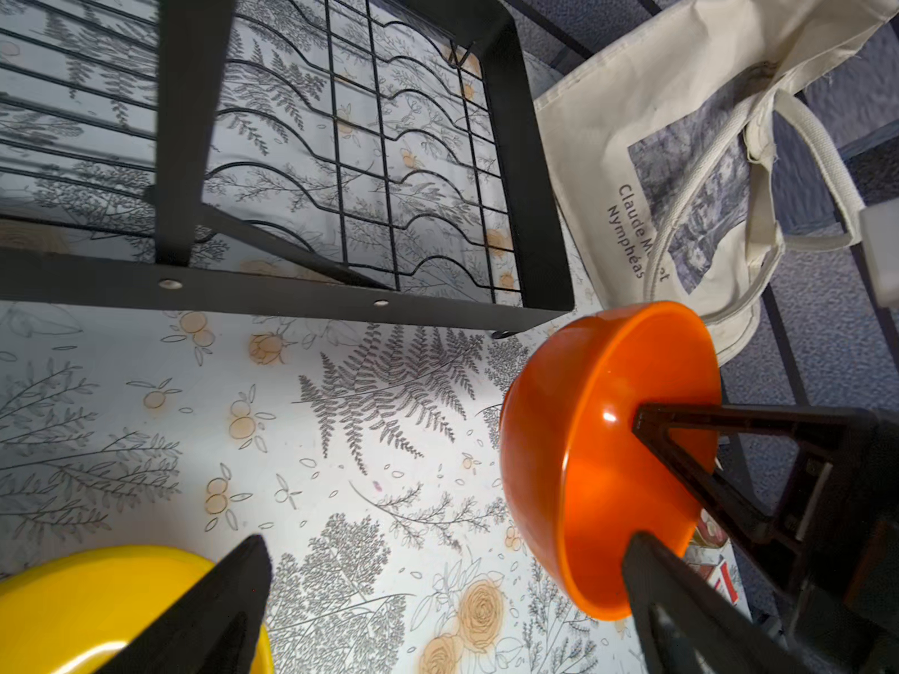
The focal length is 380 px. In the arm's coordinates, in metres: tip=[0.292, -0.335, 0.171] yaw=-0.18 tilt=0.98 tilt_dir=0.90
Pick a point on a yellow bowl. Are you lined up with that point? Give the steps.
Yellow bowl: at (57, 619)
Going straight down, the gripper lands at: (288, 514)
Error right in the image ≈ -0.080 m
Error up in the image ≈ -0.022 m
Image right, in the arm's axes = (cos(yaw), sin(yaw)) = (cos(-0.18), sin(-0.18)) = (0.984, -0.179)
Image up, in the arm's axes = (-sin(yaw), cos(yaw)) = (0.179, 0.984)
Move = error right × image right + error up × image up = -0.080 × (0.984, -0.179) + (-0.022) × (0.179, 0.984) = (-0.083, -0.007) m
New position = tip + move = (0.292, -0.335) + (-0.083, -0.007) = (0.209, -0.342) m
Length of the move = √((-0.083)² + (-0.007)²) = 0.083 m
Lined up (within 0.02 m)? 0.083 ≥ 0.02, so no
